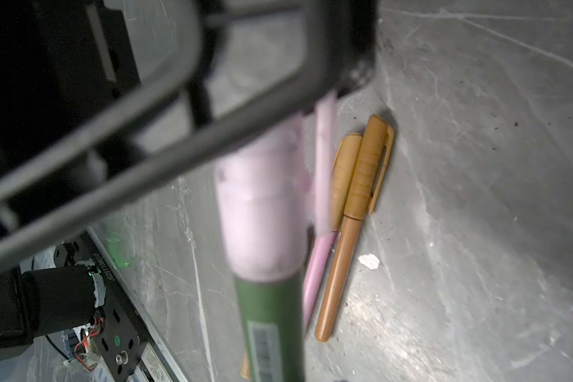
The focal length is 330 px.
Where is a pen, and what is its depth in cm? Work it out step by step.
Location: (379, 133)
Opposite edges: (320, 341), (383, 121)
Size in the image = sqrt((383 - 320)^2 + (341 - 121)^2) = 229 px
Physical size ≈ 13.3 cm
Depth = focal length * physical size / size in the image = 330 * 13.3 / 229 = 19.2 cm
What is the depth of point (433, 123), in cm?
18.2
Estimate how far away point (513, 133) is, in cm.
16.3
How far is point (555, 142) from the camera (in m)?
0.15
